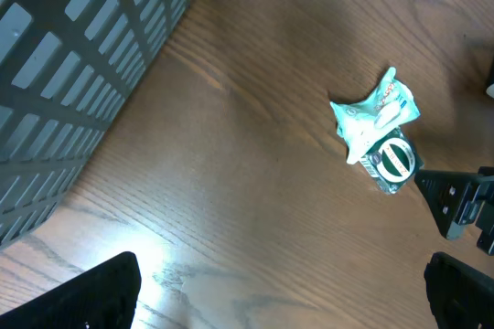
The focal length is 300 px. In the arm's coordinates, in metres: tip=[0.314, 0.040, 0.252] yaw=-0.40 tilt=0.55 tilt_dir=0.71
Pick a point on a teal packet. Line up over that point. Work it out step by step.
Teal packet: at (368, 118)
Going straight down, the gripper lands at: (220, 200)
Error right in the picture ≈ 0.167 m
Error up in the picture ≈ 0.099 m
Picture right, in the arm's axes = (cos(yaw), sin(yaw)) = (cos(-0.40), sin(-0.40)) = (0.921, -0.389)
Picture up, in the arm's axes = (-sin(yaw), cos(yaw)) = (0.389, 0.921)
Move = error right × picture right + error up × picture up = 0.167 × (0.921, -0.389) + 0.099 × (0.389, 0.921) = (0.192, 0.026) m
Target = tip + move = (0.314, 0.040) + (0.192, 0.026) = (0.506, 0.066) m
Length of the move = √(0.192² + 0.026²) = 0.194 m
Lined up to begin with (within 0.02 m)? 0.194 ≥ 0.02, so no
